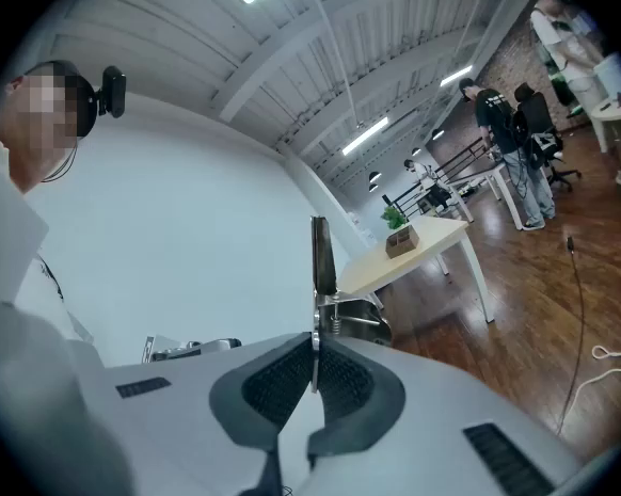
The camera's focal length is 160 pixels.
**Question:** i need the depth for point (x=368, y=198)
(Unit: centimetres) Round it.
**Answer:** 534

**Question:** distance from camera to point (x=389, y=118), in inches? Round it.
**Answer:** 128

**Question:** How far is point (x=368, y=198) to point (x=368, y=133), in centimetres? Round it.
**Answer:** 289

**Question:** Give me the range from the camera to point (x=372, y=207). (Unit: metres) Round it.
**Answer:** 5.32

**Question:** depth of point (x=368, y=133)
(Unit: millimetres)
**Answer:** 2643

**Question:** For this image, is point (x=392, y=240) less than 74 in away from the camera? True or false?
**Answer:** true

